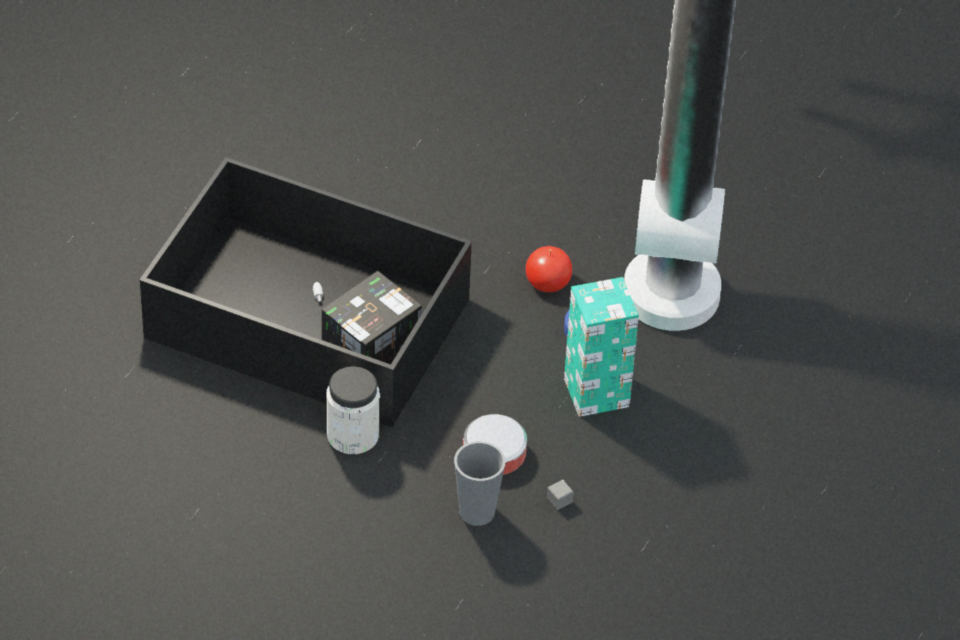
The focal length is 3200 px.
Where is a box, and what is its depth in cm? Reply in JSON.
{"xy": [601, 346], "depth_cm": 427.5}
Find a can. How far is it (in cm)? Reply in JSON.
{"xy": [500, 437], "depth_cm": 429.9}
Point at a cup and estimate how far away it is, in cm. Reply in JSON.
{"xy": [478, 481], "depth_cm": 415.7}
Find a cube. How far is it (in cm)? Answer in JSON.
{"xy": [560, 494], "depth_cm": 425.0}
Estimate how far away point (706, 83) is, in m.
4.212
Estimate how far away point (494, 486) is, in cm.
418.0
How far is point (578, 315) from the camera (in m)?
4.269
